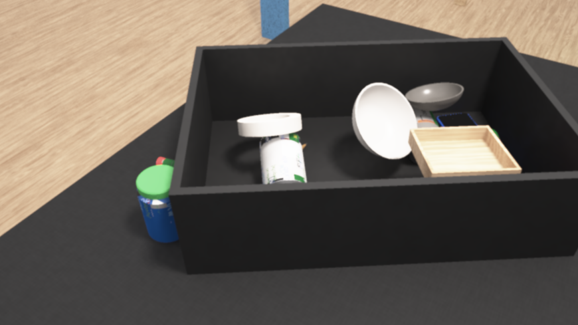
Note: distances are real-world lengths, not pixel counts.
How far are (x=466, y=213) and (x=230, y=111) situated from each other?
53.0cm

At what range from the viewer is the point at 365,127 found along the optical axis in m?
0.891

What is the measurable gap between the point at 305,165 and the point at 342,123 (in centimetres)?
15.1

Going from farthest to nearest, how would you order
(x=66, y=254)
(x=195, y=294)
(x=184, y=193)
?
(x=66, y=254) > (x=195, y=294) > (x=184, y=193)

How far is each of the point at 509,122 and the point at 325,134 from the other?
35.0cm

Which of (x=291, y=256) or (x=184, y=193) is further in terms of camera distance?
(x=291, y=256)

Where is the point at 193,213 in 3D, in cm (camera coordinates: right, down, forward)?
(-12.8, 6.8, 66.4)

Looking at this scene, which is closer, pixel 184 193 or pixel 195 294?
pixel 184 193

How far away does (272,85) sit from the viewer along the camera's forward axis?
991mm

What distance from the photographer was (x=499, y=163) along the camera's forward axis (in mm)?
746

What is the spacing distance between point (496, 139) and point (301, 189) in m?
0.330

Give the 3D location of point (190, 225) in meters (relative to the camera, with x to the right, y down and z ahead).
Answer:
(-0.135, 0.087, 0.680)

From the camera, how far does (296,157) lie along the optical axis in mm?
834

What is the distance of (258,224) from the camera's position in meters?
0.686

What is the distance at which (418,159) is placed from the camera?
751 millimetres

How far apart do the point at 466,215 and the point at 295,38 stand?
2.575 feet

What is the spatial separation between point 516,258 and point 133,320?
1.902ft

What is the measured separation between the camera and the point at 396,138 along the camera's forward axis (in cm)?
90.6

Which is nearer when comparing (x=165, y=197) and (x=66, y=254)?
(x=165, y=197)

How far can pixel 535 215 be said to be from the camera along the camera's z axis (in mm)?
703

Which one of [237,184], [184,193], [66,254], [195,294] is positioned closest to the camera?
[184,193]

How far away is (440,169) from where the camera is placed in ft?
2.411

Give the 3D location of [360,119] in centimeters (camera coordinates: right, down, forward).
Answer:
(12.8, -7.6, 88.9)
